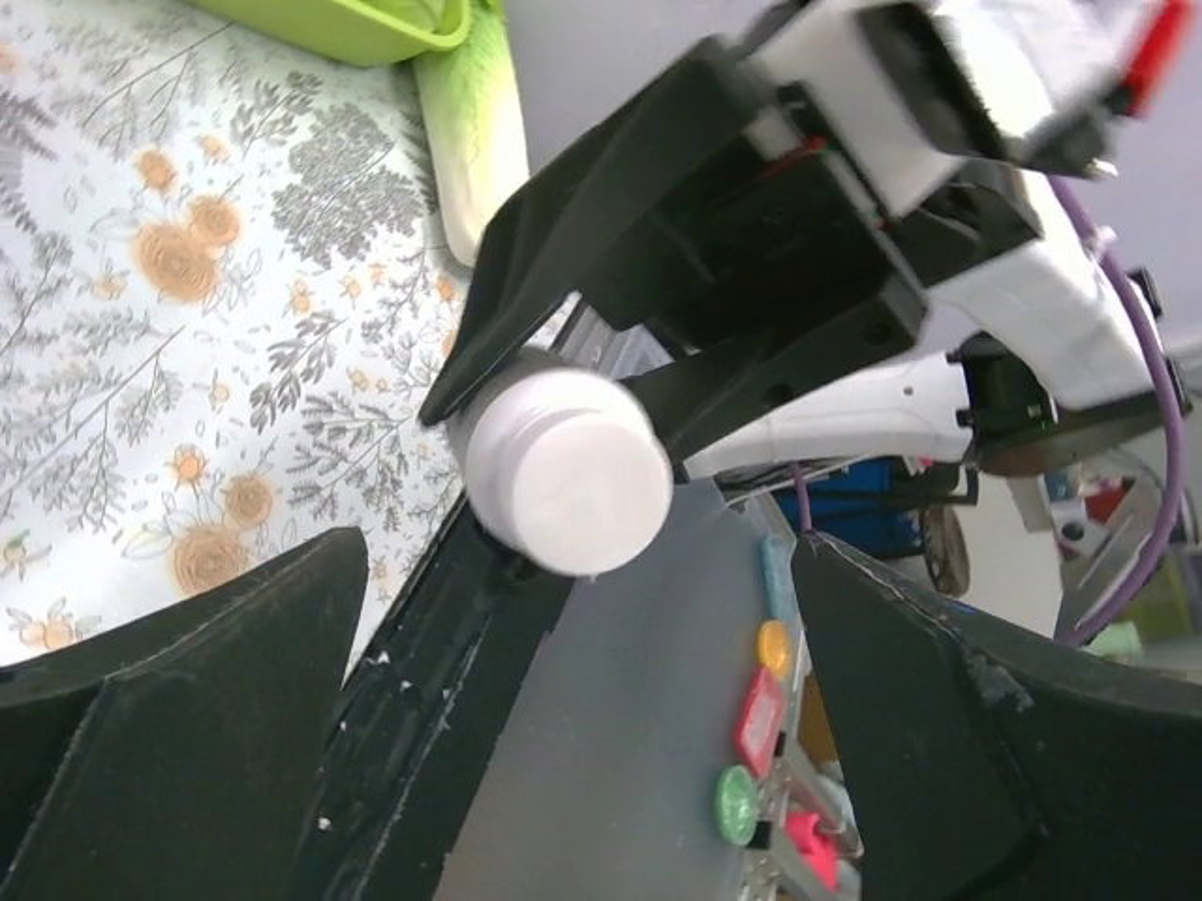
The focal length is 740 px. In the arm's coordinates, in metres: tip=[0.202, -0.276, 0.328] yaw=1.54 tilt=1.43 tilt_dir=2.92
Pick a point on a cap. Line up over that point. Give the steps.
Cap: at (564, 470)
Spot straight below the gripper: (20, 683)
Error right in the image ≈ 0.006 m
Error up in the image ≈ 0.021 m
Image right, in the arm's axes = (cos(yaw), sin(yaw)) = (cos(1.54), sin(1.54)) = (0.031, 1.000)
Image up, in the arm's axes = (-sin(yaw), cos(yaw)) = (-1.000, 0.031)
Move = error right × image right + error up × image up = 0.006 × (0.031, 1.000) + 0.021 × (-1.000, 0.031) = (-0.021, 0.007) m
Goal = tip + move = (0.202, -0.276) + (-0.021, 0.007) = (0.181, -0.269) m
Length of the move = √((-0.021)² + 0.007²) = 0.022 m
Lined up before moving (within 0.02 m)? 0.022 ≥ 0.02, so no
